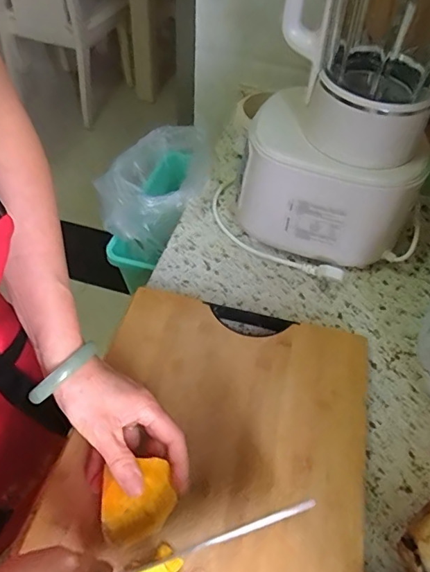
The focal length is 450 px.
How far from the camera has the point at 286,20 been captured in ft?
1.608

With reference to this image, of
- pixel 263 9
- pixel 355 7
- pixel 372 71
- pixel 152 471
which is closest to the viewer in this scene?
pixel 152 471

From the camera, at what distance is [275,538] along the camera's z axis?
0.414 meters

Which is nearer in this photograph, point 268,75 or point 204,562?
point 204,562

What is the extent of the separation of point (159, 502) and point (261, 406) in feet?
0.478

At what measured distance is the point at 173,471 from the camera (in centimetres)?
40.4

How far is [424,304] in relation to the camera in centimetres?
61.4

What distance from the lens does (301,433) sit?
0.467 metres

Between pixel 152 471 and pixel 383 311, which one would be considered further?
pixel 383 311

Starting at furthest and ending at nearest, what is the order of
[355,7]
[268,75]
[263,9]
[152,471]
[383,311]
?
[268,75] > [263,9] > [383,311] > [355,7] > [152,471]

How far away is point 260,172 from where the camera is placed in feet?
1.835

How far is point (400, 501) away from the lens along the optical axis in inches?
18.06

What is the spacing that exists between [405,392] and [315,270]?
7.54 inches

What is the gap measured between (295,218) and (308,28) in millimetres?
223

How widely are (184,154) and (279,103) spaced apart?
329 millimetres

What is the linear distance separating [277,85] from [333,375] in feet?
1.904

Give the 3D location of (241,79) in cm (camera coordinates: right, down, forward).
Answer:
(5.1, -40.2, 86.0)

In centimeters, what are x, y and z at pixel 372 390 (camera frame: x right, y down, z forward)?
(18.6, 12.4, 53.1)

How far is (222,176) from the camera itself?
2.487ft

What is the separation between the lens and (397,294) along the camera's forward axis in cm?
62.2

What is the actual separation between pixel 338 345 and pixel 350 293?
4.38 inches

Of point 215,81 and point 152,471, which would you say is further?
point 215,81

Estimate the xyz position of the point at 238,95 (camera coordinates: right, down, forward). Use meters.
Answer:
(0.048, -0.380, 0.883)
